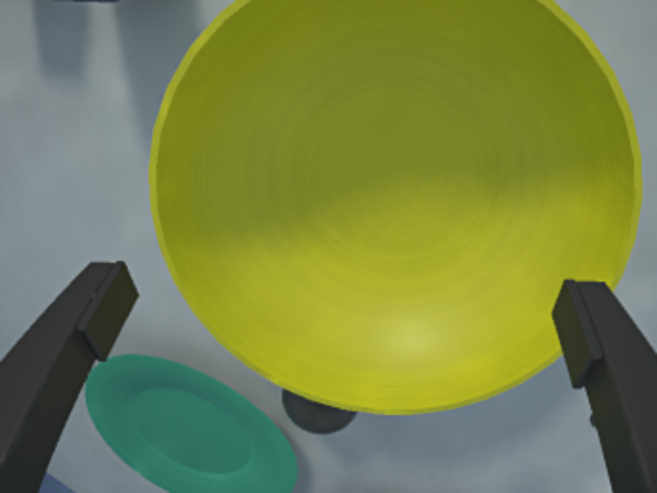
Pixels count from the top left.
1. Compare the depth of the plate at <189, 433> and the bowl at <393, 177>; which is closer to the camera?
bowl
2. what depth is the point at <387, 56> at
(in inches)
6.2
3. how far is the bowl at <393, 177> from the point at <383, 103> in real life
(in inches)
1.2
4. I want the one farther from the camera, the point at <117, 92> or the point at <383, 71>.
point at <117, 92>
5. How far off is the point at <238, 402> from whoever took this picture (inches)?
9.5
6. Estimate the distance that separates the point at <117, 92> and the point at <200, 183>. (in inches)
2.9
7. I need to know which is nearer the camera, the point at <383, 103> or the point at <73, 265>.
point at <383, 103>
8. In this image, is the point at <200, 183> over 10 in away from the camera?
no
